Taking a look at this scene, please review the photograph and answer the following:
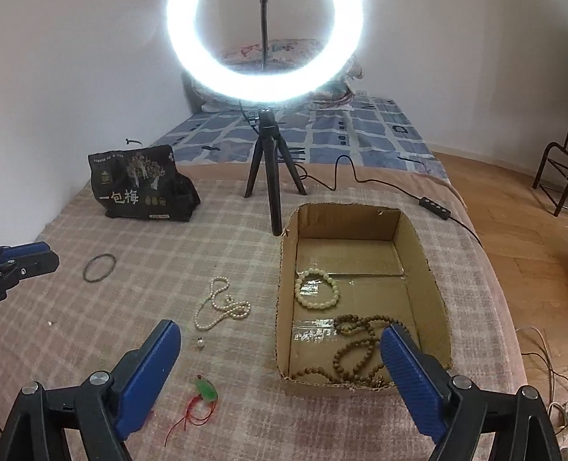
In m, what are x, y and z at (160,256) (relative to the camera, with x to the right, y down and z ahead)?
(-0.203, 0.041, 0.420)

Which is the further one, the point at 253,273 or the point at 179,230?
the point at 179,230

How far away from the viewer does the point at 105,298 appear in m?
0.35

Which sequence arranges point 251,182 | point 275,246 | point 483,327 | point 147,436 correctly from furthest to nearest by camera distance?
point 251,182 → point 275,246 → point 483,327 → point 147,436

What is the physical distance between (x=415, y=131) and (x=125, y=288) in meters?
1.06

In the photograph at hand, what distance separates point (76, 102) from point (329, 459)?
3.038 ft

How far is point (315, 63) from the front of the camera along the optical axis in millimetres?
325

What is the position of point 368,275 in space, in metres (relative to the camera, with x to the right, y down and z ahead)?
(0.117, 0.061, 0.361)

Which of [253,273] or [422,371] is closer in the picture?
[422,371]

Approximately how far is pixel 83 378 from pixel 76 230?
372 millimetres

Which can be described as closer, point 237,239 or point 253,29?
point 237,239

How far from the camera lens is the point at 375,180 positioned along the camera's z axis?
0.57 metres

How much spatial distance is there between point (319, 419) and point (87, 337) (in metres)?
0.33

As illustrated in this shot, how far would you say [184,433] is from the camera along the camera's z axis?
20.9cm

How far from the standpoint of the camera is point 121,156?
44.0 centimetres

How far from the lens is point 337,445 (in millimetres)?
199

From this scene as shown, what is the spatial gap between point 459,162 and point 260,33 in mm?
1442

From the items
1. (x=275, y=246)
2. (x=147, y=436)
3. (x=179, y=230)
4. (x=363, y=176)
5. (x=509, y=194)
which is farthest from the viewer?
(x=509, y=194)

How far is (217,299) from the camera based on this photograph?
34.9 cm

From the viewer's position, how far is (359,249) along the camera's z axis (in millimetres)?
403

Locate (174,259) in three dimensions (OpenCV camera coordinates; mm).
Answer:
(-175, 45, 412)

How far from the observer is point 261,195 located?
54.6 cm

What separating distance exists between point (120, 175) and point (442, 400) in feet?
1.87
